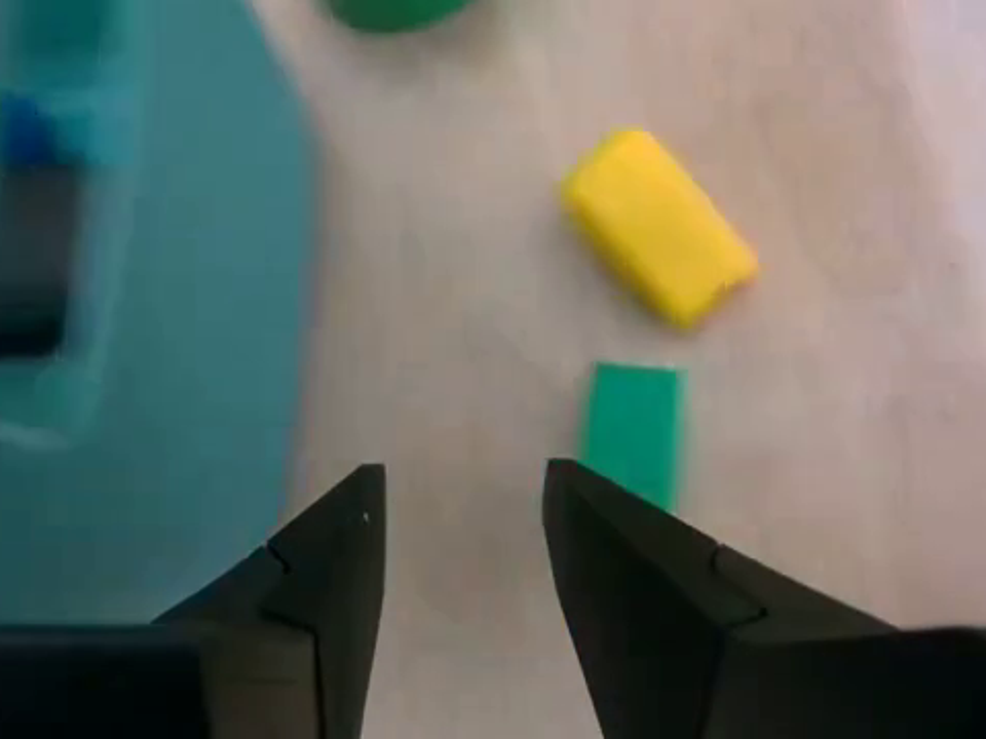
The lateral move that lines the hand up with the green block located at <631, 428> is 3.5 centimetres to the right.
The green block located at <631, 428> lies ahead of the gripper tips, along the gripper axis, by 2.1 centimetres.
